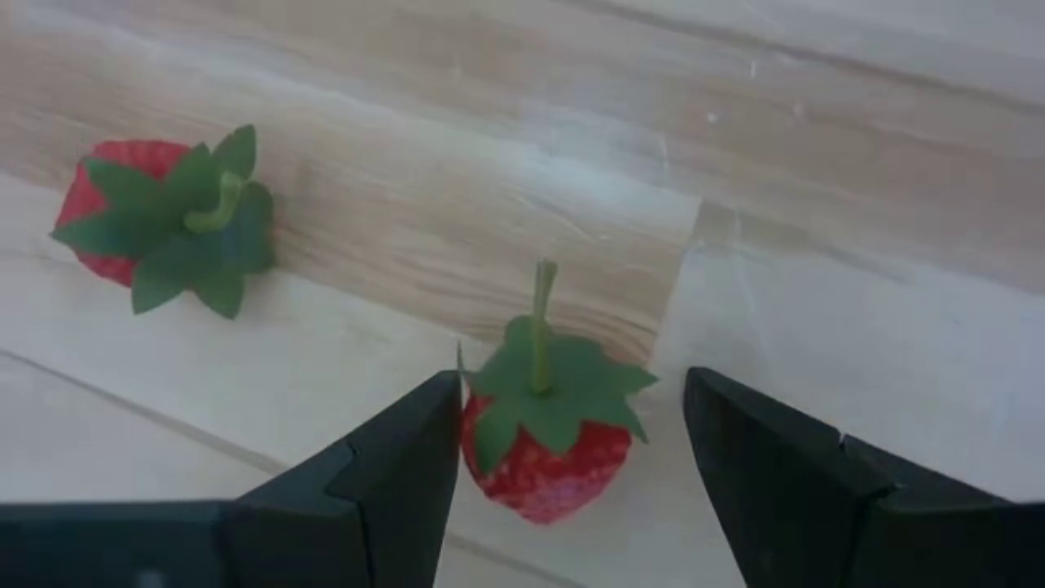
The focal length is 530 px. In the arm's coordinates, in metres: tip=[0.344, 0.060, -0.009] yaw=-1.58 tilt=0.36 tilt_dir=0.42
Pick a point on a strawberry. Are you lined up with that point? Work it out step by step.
Strawberry: at (544, 433)
Where the gripper would land: (576, 387)
Offset right in the image ≈ -0.006 m
Offset up in the image ≈ -0.006 m
Image right, in the arm's axes = (cos(yaw), sin(yaw)) = (cos(-1.58), sin(-1.58)) = (-0.009, -1.000)
Image up, in the arm's axes = (-sin(yaw), cos(yaw)) = (1.000, -0.009)
Move = offset right · image right + offset up · image up = -0.006 · (-0.009, -1.000) + (-0.006) · (1.000, -0.009) = (-0.006, 0.006) m
Goal = tip + move = (0.344, 0.060) + (-0.006, 0.006) = (0.338, 0.066) m
Distance to move = √((-0.006)² + 0.006²) = 0.008 m
Lined up (within 0.02 m)? 0.008 < 0.02, so yes
